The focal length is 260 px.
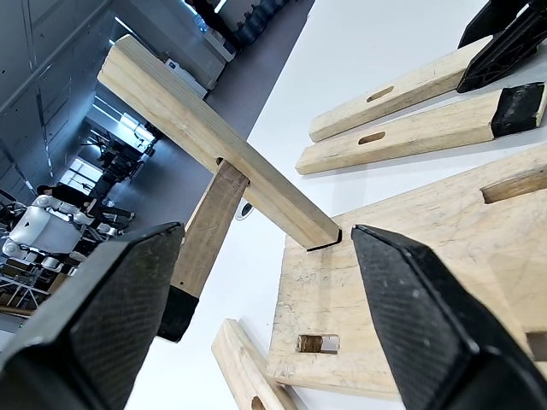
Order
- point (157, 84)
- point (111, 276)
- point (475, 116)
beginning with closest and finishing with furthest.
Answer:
1. point (111, 276)
2. point (157, 84)
3. point (475, 116)

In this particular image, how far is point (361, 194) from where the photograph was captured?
27.1 cm

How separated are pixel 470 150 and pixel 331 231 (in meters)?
0.130

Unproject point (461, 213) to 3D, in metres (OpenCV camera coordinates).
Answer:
(0.124, -0.004, 0.170)

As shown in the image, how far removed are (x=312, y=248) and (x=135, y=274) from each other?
18.6cm

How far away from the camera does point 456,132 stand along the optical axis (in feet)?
0.681

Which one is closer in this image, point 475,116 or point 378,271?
point 378,271

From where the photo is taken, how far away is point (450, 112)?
21.9cm

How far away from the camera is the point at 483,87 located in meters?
0.228

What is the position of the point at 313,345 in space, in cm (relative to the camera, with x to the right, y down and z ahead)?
(3.0, 9.6, 19.7)

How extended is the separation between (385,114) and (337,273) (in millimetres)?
195

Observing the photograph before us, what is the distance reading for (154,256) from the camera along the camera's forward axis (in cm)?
7.8

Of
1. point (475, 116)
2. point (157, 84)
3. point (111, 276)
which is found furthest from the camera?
point (475, 116)

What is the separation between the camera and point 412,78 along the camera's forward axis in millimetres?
269

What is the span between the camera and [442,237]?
170 mm

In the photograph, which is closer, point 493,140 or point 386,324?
point 386,324

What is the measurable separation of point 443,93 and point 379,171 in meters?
0.094

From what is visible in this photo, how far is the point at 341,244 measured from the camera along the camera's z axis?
221mm

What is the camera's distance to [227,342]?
26.2 centimetres

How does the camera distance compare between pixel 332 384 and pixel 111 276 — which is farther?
pixel 332 384

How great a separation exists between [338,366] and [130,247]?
0.162 meters

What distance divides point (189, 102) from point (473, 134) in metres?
0.213

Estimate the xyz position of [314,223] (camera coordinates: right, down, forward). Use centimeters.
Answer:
(3.3, 0.4, 20.9)
